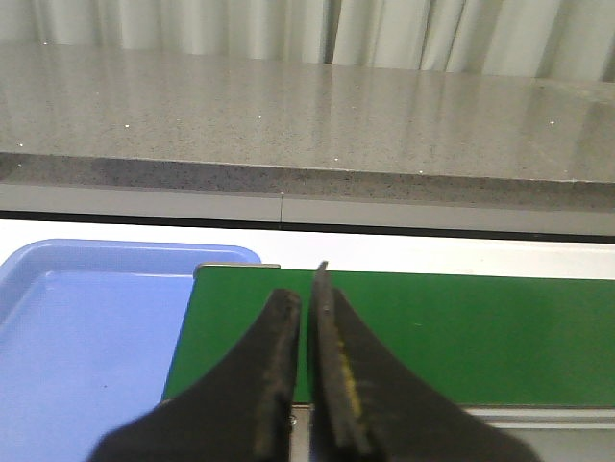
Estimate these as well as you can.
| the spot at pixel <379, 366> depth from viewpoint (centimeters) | 7.9 |
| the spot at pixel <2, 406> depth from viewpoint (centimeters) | 37.6 |
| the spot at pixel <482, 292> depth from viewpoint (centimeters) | 43.3 |
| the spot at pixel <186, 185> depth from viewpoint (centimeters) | 60.8 |
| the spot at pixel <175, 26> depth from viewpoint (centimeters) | 110.0 |
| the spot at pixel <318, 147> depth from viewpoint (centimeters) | 66.1 |
